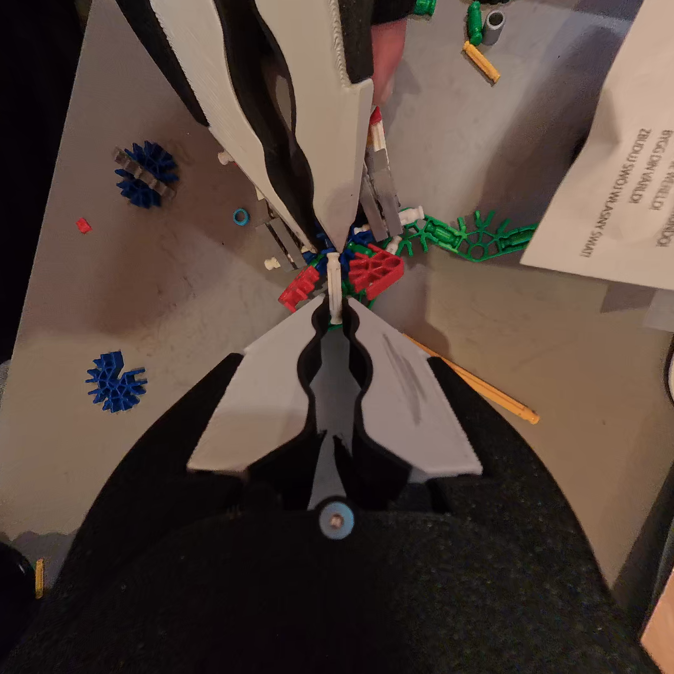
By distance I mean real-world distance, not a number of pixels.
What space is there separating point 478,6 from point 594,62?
6.4 centimetres

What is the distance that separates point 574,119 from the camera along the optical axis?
0.481 feet

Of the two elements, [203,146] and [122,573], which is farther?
[203,146]

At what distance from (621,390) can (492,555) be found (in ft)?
0.515

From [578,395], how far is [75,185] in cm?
32.2

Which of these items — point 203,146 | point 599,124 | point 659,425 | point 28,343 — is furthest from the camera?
point 28,343

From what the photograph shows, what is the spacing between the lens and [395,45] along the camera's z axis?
99 millimetres

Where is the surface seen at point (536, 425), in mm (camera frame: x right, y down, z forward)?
(104, 46, 158)

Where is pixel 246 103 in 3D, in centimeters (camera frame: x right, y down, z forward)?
(-3.2, -8.2, 10.2)

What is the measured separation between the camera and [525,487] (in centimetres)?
6.1

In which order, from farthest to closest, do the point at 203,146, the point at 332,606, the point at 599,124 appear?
the point at 203,146 > the point at 599,124 > the point at 332,606

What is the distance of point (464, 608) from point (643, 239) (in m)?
0.076

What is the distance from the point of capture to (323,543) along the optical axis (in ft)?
0.163

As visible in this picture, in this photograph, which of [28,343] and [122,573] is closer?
[122,573]

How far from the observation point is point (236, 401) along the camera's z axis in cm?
7.9

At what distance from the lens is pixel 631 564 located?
0.507ft

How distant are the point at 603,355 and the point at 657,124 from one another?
12.2cm

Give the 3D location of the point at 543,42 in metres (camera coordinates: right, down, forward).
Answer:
(0.104, -0.149, 0.146)

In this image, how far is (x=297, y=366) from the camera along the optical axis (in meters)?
0.091

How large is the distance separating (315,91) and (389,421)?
0.322ft

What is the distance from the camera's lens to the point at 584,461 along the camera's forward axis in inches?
6.12

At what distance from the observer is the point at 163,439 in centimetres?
7.0

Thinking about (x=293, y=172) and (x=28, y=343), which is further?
(x=28, y=343)
